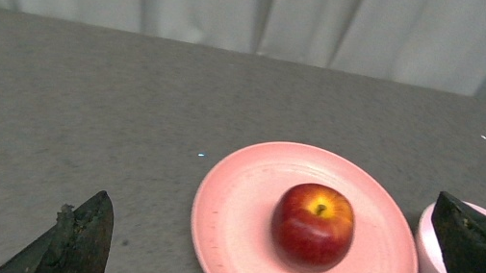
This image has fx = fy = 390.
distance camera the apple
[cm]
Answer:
approx. 33.2 centimeters
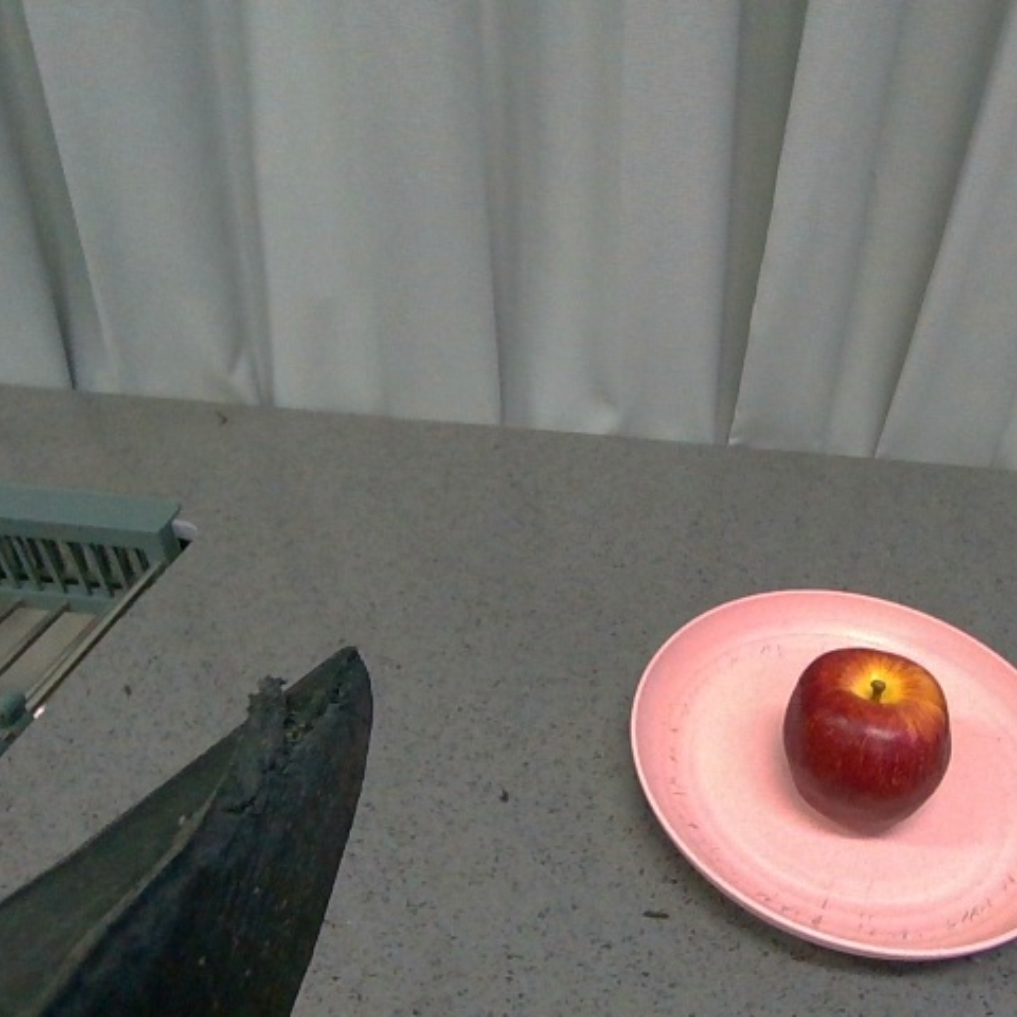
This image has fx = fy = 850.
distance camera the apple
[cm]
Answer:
approx. 37.6 centimeters
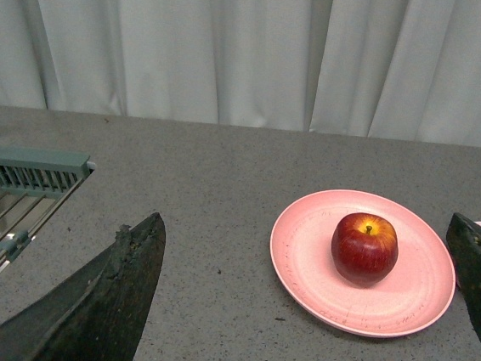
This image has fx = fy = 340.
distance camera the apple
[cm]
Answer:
approx. 37.7 centimeters
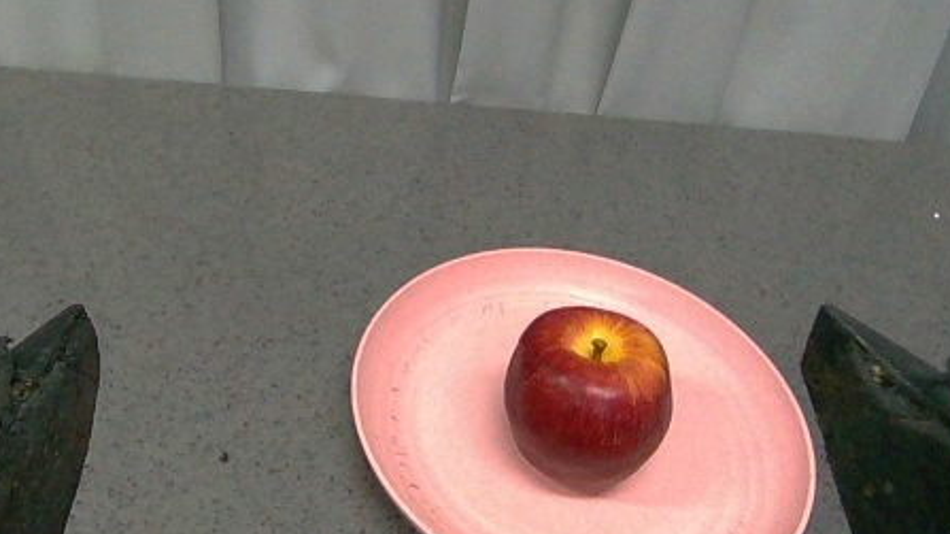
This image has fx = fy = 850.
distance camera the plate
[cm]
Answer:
approx. 39.8 centimeters
